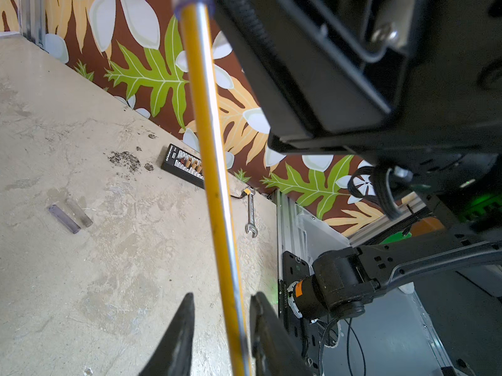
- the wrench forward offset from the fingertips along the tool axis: 12.7 inches.
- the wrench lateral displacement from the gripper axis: 2.3 inches to the right.
